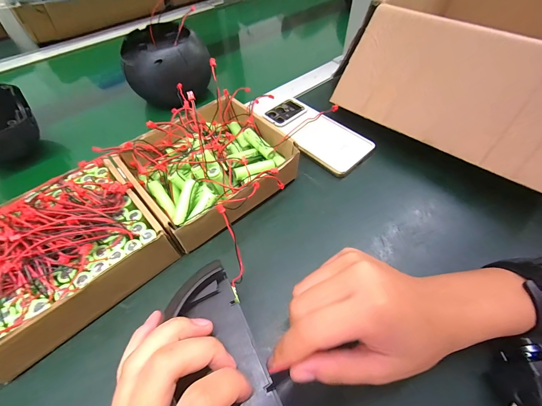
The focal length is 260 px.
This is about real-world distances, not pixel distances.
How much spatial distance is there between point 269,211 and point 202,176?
0.088m

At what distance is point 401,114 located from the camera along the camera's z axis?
1.116 ft

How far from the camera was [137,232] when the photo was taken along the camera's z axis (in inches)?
9.06

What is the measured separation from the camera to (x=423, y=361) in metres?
0.150

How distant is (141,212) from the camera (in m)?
0.246

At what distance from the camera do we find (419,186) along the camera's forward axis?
1.040 ft

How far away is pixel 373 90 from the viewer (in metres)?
0.352

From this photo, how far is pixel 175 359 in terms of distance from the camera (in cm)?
12.7

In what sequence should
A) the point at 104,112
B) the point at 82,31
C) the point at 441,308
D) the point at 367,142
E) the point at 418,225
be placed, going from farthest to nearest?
the point at 82,31, the point at 104,112, the point at 367,142, the point at 418,225, the point at 441,308

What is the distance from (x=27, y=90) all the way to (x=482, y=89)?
84.2 centimetres

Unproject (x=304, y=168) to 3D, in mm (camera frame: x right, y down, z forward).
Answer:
(43, -45, 341)

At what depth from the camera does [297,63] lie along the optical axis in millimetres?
775

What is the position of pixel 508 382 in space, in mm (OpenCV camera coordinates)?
(170, 128, 187)

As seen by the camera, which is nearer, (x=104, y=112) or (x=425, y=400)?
(x=425, y=400)

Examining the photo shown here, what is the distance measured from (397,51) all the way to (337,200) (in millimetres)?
204

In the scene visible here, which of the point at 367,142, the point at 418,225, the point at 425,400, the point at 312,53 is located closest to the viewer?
the point at 425,400

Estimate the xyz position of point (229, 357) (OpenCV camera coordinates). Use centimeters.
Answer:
(-2.3, 8.6, 14.6)

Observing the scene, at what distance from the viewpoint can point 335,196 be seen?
1.036 ft

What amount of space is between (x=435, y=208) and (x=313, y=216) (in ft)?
0.464

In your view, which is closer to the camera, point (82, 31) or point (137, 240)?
point (137, 240)

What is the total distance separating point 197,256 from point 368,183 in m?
0.220

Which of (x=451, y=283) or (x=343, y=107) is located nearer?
(x=451, y=283)

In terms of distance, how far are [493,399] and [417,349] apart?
11.9 cm
